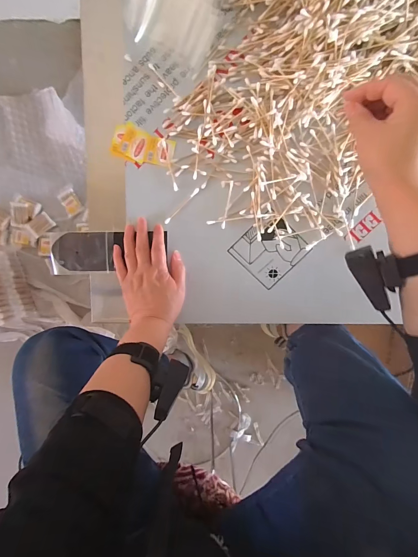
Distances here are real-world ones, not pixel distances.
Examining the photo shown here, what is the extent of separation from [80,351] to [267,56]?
0.54 m

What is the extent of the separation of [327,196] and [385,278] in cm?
17.5

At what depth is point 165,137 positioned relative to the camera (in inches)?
17.11

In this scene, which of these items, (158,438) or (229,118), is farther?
(158,438)

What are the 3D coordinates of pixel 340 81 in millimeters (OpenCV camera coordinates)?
(172, -258, 392)

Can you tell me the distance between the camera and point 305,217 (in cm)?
44.6

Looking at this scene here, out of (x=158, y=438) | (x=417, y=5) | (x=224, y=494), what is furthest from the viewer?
(x=158, y=438)

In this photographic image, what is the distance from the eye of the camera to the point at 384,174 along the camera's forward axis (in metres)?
0.31

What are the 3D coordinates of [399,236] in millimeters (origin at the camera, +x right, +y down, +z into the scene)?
(199, -43, 317)

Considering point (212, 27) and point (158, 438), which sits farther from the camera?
point (158, 438)

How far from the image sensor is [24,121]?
84.6cm

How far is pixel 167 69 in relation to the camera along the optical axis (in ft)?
1.41

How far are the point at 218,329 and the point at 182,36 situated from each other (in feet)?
2.36

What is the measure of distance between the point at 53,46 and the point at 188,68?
73.9cm

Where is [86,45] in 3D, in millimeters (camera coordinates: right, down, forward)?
(-178, -338, 415)

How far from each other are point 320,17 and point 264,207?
239 mm

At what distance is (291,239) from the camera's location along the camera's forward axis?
17.88 inches

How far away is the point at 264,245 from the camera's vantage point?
45.3 cm

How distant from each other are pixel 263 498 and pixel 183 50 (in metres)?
0.60

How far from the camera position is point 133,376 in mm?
335

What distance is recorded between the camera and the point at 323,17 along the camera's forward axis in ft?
1.22

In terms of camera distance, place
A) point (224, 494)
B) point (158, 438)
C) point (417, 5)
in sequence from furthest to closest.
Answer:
1. point (158, 438)
2. point (224, 494)
3. point (417, 5)

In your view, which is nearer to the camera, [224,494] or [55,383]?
[55,383]
